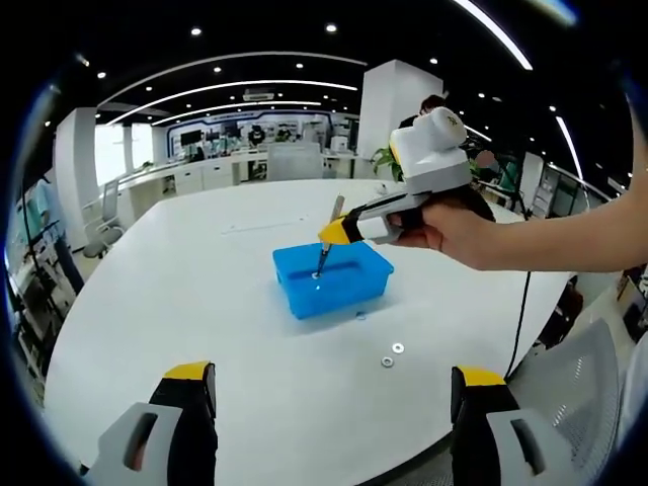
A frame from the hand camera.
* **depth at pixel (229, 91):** 3.19 m.
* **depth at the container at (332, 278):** 0.38 m.
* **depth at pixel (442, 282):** 0.40 m.
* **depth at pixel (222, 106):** 3.38 m.
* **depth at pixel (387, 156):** 0.68 m.
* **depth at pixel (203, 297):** 0.31 m.
